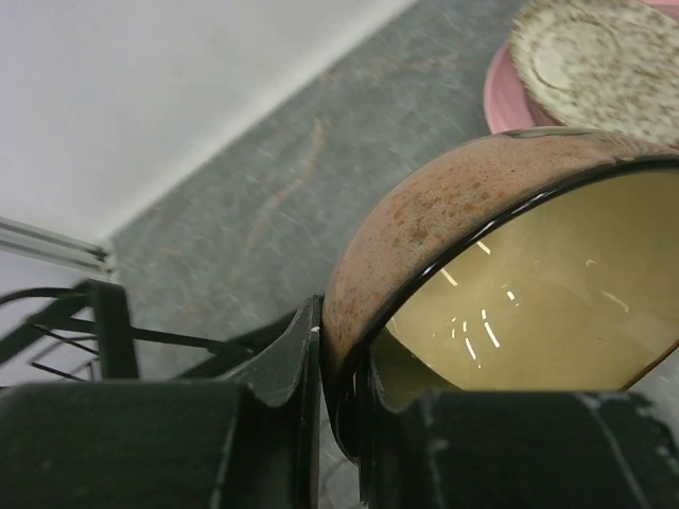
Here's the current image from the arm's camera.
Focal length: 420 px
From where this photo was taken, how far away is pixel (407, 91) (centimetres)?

Around 44.8 centimetres.

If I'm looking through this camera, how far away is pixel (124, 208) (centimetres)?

Pixel (124, 208) sits about 58.3 centimetres away.

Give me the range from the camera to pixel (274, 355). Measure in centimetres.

Depth: 9.3 centimetres.

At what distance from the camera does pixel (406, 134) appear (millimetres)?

Somewhere near 435 millimetres.

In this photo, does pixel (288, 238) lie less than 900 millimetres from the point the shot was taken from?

Yes

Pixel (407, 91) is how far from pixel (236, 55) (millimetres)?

Around 201 millimetres.

